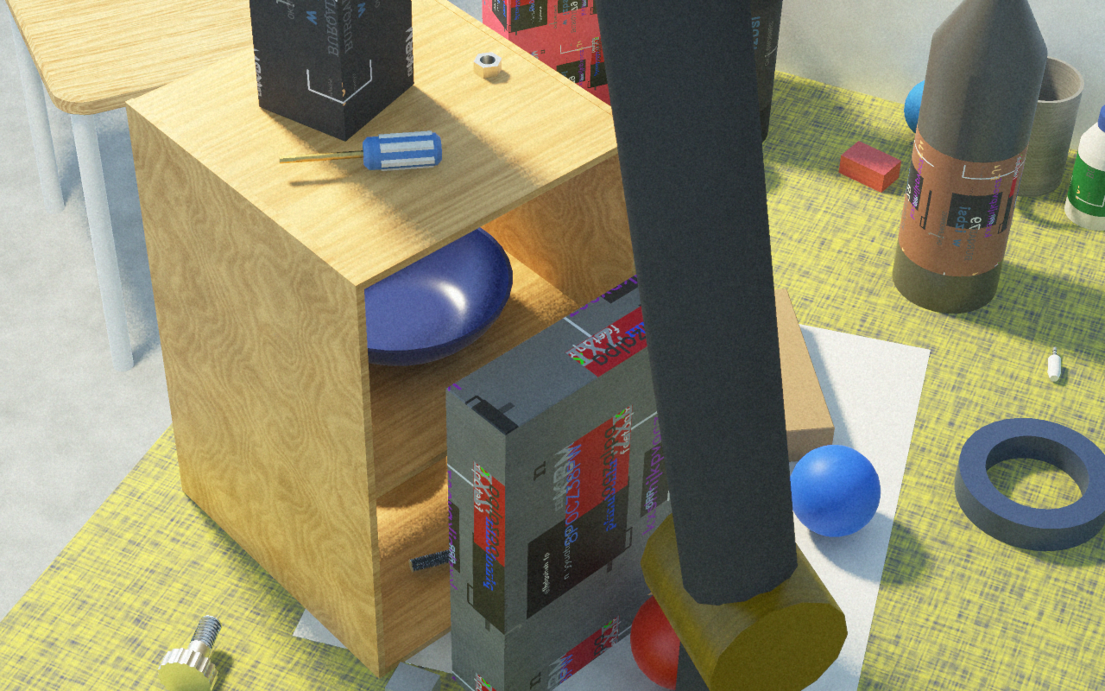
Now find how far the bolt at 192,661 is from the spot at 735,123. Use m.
0.62 metres
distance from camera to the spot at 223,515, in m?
1.47 metres
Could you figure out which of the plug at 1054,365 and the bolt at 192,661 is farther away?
the plug
